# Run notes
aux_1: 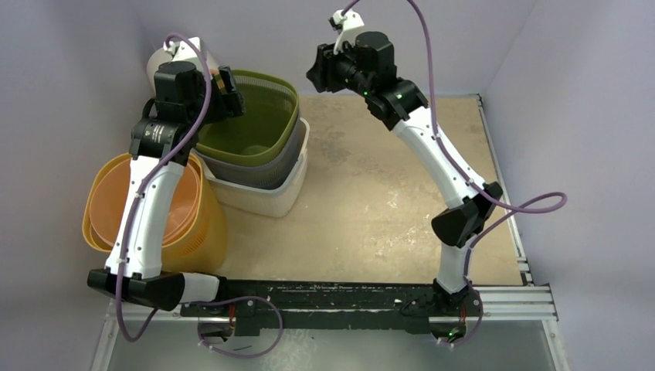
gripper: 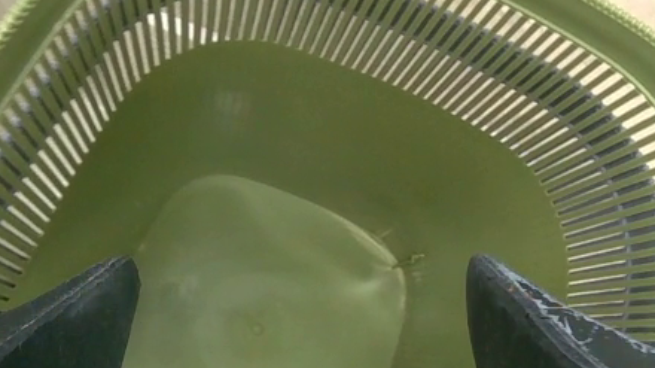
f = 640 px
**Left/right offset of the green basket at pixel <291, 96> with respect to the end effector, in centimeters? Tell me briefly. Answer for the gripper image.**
Maybe 1.7 centimeters left.

